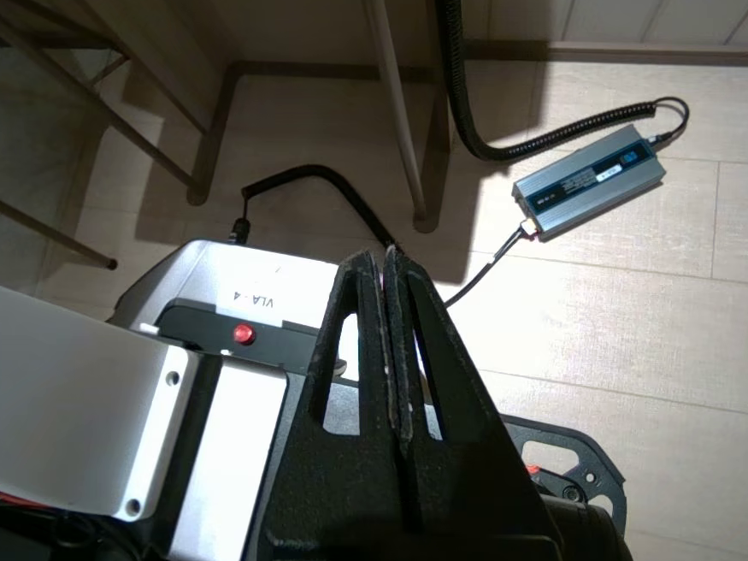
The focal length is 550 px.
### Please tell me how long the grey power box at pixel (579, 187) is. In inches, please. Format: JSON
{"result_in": 8.9}

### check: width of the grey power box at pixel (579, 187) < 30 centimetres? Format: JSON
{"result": true}

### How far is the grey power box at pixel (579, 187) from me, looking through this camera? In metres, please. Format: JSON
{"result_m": 0.925}

